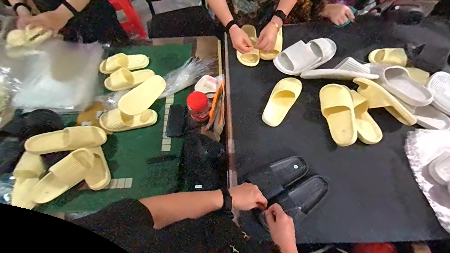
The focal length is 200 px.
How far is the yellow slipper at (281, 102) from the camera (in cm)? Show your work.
Opposite edges: (295, 78), (265, 123)
Real size across the view: about 22.7 cm
Size in the image = sqrt((295 - 265)^2 + (123 - 78)^2) = 54 px
Distance = focal length * real size / size in the image = 200 * 22.7 / 54 = 84.1 cm
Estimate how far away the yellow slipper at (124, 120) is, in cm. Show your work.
Opposite edges: (99, 119), (157, 119)
Real size across the view: about 26.3 cm
Size in the image = 157 - 99 = 58 px
Distance = focal length * real size / size in the image = 200 * 26.3 / 58 = 90.7 cm
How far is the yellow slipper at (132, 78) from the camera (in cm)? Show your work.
Opposite edges: (103, 82), (154, 73)
Real size across the view: about 26.2 cm
Size in the image = sqrt((154 - 103)^2 + (82 - 73)^2) = 52 px
Distance = focal length * real size / size in the image = 200 * 26.2 / 52 = 100.8 cm
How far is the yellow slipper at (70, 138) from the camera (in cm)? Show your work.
Opposite edges: (24, 144), (106, 134)
Real size across the view: about 32.7 cm
Size in the image = sqrt((106 - 24)^2 + (144 - 134)^2) = 83 px
Distance = focal length * real size / size in the image = 200 * 32.7 / 83 = 78.8 cm
